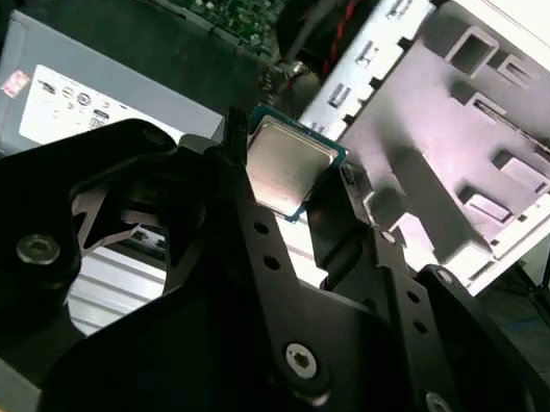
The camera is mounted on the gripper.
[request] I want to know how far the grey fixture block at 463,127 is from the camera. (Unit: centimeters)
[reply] 38.6 centimeters
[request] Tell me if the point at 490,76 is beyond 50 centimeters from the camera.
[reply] no
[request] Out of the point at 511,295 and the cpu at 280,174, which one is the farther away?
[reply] the point at 511,295
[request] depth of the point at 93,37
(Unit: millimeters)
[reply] 198 millimeters
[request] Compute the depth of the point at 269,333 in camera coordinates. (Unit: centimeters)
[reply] 6.5 centimeters
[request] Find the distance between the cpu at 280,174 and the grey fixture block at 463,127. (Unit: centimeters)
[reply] 29.7 centimeters
